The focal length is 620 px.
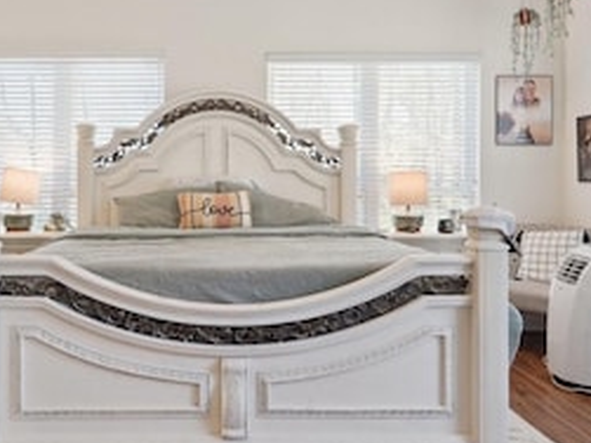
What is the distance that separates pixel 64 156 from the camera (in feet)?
14.6

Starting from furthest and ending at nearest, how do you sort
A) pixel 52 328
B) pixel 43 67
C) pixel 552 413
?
pixel 43 67, pixel 552 413, pixel 52 328

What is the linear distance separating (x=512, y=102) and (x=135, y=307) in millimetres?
3619

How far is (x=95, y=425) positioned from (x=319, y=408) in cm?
86

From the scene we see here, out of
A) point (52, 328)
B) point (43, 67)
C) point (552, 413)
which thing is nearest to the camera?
point (52, 328)

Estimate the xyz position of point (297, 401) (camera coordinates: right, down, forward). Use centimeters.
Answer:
(-1, 68, 246)

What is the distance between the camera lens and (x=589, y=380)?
146 inches

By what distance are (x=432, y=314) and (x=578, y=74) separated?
310cm

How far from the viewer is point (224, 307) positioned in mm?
2372

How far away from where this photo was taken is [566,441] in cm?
307

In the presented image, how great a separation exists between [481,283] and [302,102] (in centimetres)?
257

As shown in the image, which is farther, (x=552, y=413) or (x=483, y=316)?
(x=552, y=413)

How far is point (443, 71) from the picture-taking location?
15.8 ft

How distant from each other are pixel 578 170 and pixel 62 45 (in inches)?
154

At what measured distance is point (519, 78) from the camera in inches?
192

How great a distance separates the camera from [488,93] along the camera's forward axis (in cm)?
486

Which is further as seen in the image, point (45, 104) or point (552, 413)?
point (45, 104)

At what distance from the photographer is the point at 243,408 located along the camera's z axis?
2403 mm

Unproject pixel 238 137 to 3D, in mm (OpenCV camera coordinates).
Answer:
(-426, -609, 4357)

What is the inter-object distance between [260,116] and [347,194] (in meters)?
0.83

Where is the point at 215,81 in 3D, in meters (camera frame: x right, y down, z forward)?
(-0.62, -1.07, 4.55)

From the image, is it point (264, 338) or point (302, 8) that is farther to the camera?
point (302, 8)

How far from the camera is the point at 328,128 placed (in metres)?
4.70
